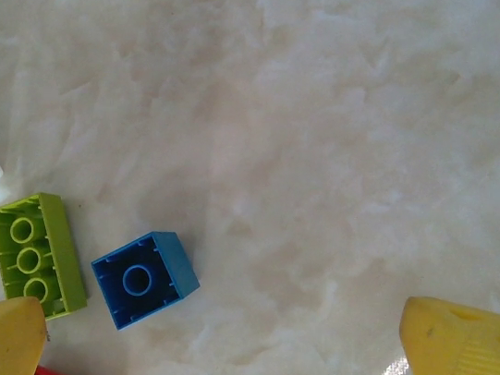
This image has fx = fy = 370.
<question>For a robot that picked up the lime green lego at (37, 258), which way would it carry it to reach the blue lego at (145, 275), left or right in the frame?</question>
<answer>Right</answer>
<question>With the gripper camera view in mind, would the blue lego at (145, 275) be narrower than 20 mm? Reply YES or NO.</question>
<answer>NO</answer>
